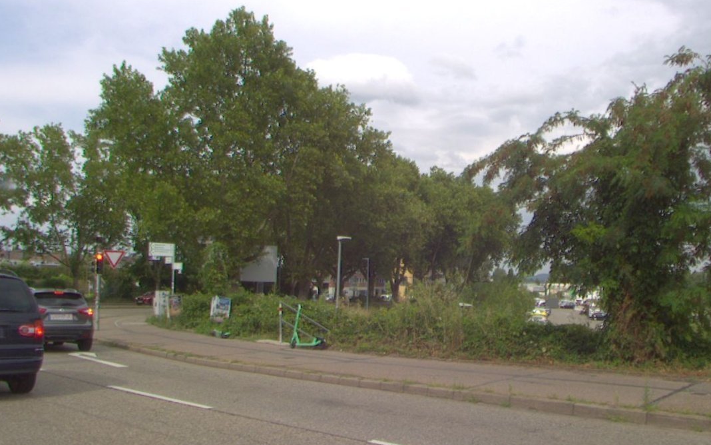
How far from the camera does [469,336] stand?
49.4ft

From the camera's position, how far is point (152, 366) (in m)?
14.0

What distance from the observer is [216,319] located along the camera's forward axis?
2335 cm

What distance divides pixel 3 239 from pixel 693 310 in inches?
2362

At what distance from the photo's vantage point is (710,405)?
8.17 meters

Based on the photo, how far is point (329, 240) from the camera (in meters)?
58.4

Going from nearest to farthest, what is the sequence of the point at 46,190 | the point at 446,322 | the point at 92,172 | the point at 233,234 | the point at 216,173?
the point at 446,322 → the point at 216,173 → the point at 233,234 → the point at 46,190 → the point at 92,172

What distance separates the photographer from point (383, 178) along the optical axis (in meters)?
64.3

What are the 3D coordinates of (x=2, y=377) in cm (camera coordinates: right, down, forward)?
(-514, 219, 989)

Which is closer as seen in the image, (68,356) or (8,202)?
(68,356)

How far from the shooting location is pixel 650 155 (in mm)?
9193

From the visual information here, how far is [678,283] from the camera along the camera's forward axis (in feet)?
39.1

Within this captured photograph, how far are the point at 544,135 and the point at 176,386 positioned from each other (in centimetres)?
775

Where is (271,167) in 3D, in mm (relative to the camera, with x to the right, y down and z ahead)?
(-5971, -3756, 48660)

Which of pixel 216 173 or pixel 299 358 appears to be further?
pixel 216 173

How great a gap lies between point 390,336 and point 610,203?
21.3 feet

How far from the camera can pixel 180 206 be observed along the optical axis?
43.1 metres

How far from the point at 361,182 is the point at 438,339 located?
37.8 m

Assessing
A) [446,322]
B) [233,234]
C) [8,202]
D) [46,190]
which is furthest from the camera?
[46,190]

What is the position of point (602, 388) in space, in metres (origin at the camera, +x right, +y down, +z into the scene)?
(3.82, 2.46, 9.67)

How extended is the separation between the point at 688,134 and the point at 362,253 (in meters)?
49.1

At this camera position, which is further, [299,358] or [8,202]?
[8,202]

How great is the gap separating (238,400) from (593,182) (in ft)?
27.5
